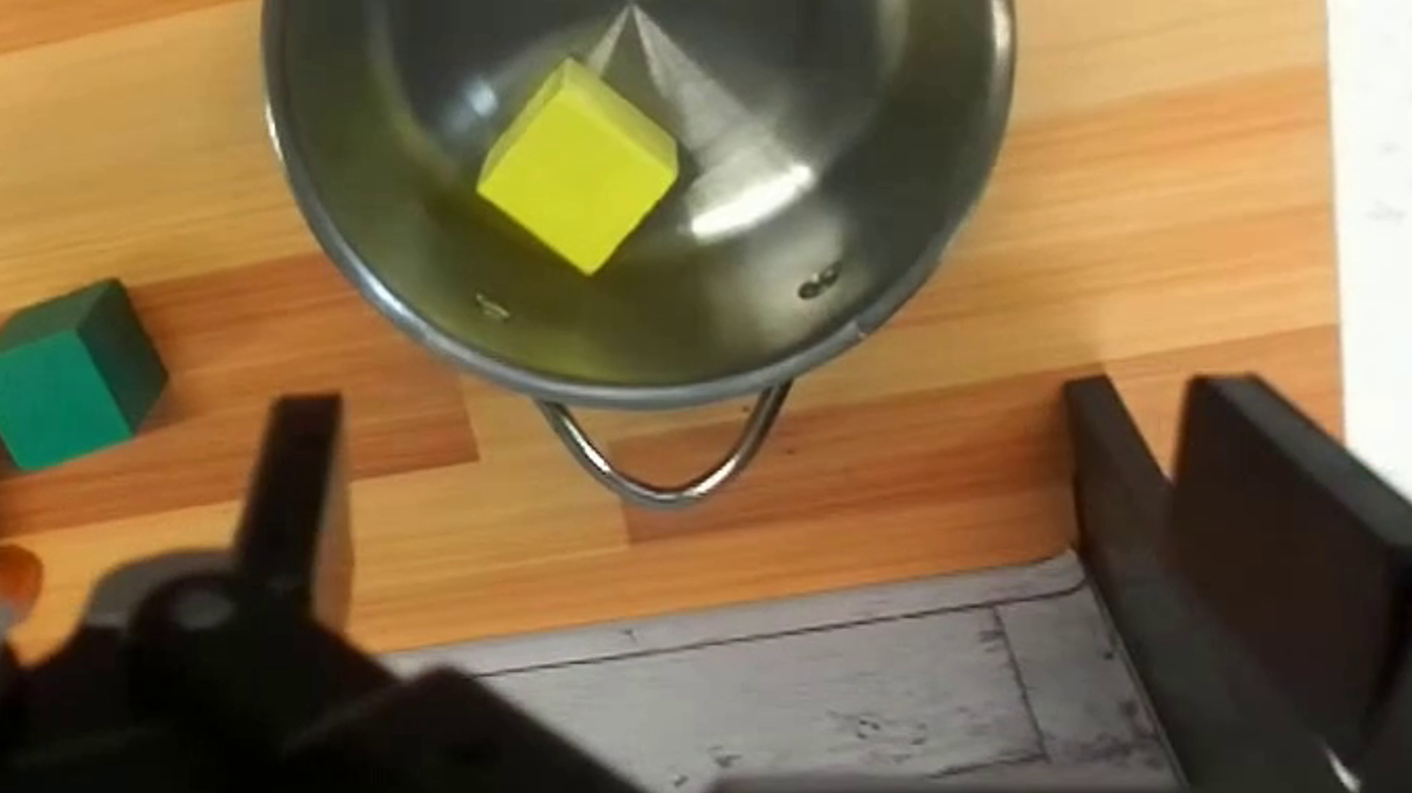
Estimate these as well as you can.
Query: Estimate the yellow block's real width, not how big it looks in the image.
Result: 32mm
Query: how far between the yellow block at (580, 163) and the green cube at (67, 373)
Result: 122mm
